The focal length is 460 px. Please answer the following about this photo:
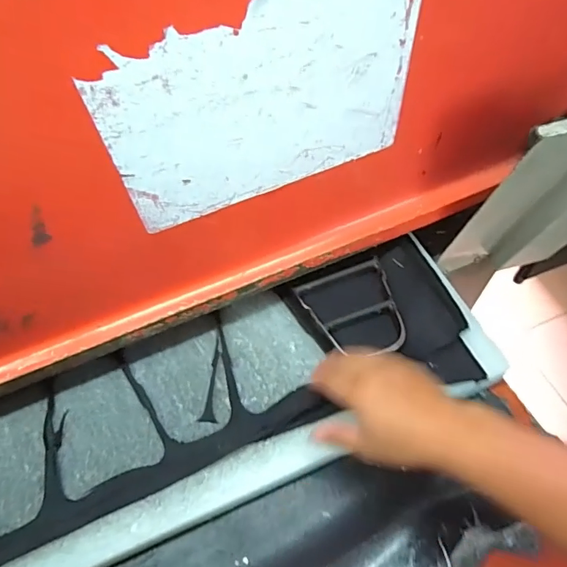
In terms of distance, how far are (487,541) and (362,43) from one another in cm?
45.2

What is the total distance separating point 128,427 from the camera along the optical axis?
1.603 feet

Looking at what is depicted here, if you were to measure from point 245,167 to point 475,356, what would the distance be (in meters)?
0.33

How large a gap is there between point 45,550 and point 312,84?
47.8 centimetres

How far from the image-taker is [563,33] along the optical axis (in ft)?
1.43

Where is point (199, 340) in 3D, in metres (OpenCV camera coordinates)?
(-0.099, 0.067, 0.544)

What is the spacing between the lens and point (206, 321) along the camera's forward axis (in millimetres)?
555

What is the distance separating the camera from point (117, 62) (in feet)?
0.92

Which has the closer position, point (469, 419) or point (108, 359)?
point (469, 419)

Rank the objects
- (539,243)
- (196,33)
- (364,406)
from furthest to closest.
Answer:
(539,243) > (364,406) > (196,33)

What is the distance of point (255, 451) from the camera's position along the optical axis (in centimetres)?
47.3

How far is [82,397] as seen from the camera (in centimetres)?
50.6

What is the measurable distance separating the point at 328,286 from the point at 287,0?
1.059 feet

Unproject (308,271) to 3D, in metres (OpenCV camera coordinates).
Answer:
(0.029, -0.014, 0.521)

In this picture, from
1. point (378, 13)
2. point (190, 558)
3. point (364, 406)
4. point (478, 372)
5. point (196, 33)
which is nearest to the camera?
point (196, 33)

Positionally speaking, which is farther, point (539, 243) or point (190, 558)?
point (539, 243)

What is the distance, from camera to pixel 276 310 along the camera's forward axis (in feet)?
1.83

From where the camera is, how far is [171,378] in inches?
20.47

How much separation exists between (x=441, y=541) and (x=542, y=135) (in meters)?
0.38

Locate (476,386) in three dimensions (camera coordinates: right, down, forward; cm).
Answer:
(20.9, 11.1, 49.6)

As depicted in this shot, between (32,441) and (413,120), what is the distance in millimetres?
511

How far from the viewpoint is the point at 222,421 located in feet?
1.61

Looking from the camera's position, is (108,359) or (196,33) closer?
(196,33)
